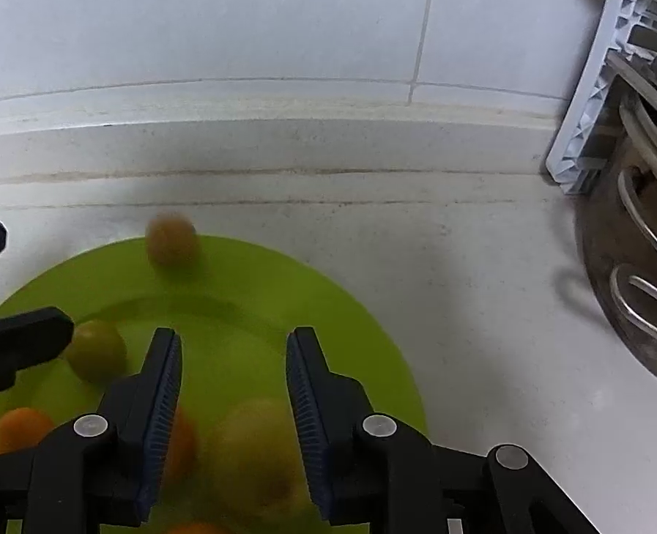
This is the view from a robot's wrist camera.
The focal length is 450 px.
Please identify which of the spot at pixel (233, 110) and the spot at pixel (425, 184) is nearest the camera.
the spot at pixel (233, 110)
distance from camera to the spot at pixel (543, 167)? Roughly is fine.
~33 cm
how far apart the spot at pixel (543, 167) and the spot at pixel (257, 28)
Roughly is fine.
~24 cm
